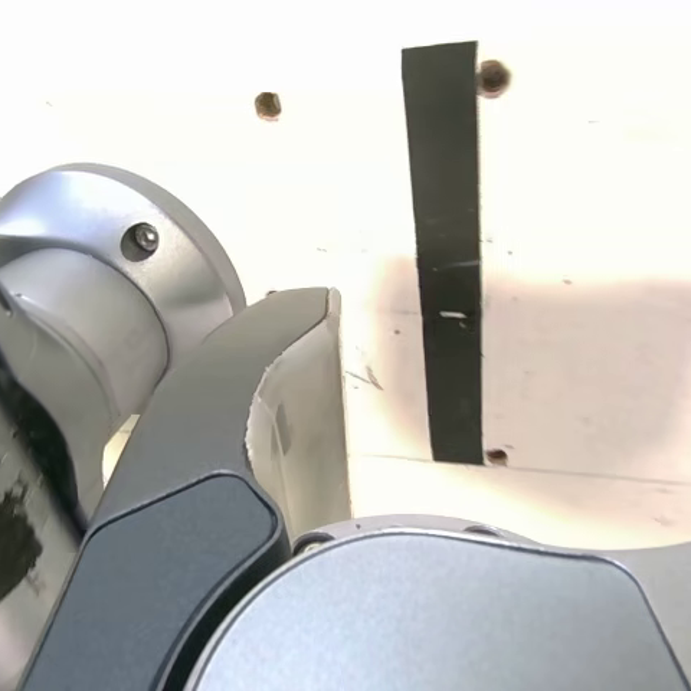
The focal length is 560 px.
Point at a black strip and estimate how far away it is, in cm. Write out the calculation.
Location: (449, 245)
Opposite edges: (416, 254), (480, 253)
Size in the image = √((480 - 416)² + (254 - 253)²) = 64 px
Real size ≈ 2.0 cm
Distance from the camera = focal length · real size / size in the image = 560 · 2.0 / 64 = 17.5 cm
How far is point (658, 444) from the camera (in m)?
0.196
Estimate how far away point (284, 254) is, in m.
0.193
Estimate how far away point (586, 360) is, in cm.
18.5
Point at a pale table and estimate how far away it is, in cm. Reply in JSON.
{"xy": [626, 173], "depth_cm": 15.1}
